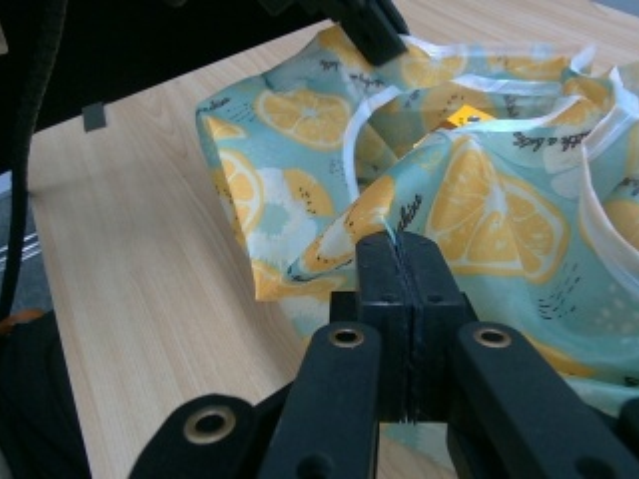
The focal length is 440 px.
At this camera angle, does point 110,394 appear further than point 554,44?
No

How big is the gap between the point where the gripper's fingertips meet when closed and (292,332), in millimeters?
160

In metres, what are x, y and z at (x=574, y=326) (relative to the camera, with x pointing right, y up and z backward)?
(0.086, -0.029, -0.140)

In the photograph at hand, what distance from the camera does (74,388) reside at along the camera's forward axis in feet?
0.839

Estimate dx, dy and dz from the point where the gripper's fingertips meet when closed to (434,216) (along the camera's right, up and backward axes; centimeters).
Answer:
(2.4, 1.5, -4.3)

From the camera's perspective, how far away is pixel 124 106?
460mm

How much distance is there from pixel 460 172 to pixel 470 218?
0.68 inches

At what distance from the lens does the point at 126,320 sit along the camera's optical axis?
28.2 cm

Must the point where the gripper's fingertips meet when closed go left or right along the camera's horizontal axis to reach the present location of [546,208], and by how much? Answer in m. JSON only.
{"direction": "right", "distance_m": 0.068}

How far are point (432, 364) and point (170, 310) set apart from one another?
0.233 metres

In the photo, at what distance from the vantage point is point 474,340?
0.069m

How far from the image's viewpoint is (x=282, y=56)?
1.576 feet

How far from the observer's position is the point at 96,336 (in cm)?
27.7

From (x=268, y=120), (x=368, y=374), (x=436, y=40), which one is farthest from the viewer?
(x=436, y=40)

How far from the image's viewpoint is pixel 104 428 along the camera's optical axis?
237mm

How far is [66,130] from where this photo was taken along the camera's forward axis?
0.446 metres

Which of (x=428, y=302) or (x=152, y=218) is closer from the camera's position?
(x=428, y=302)

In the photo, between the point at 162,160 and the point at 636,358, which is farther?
the point at 162,160

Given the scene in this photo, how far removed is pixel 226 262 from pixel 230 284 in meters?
0.019

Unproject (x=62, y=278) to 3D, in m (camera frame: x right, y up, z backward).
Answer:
(-0.177, -0.027, -0.315)

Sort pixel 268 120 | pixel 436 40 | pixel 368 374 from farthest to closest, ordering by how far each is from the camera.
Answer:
1. pixel 436 40
2. pixel 268 120
3. pixel 368 374

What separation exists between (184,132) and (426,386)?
384 millimetres

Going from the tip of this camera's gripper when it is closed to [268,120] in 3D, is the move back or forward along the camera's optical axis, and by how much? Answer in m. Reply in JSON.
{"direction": "forward", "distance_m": 0.110}

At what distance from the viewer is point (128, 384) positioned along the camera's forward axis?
0.252 metres

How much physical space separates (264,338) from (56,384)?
0.651 ft

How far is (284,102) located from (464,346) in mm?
188

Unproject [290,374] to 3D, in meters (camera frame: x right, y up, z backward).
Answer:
(-0.016, -0.075, -0.243)
